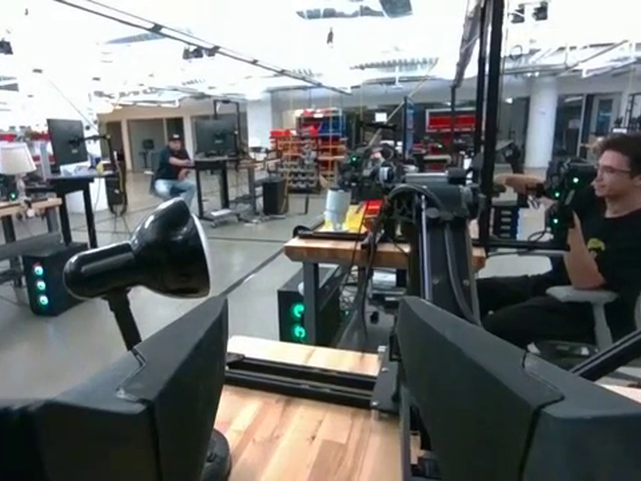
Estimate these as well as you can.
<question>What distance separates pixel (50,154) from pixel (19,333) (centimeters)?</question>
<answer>180</answer>
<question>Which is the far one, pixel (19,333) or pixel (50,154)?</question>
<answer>pixel (50,154)</answer>
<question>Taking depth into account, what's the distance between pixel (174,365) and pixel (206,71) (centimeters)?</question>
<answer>599</answer>
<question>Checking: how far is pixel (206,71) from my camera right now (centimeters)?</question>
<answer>545</answer>
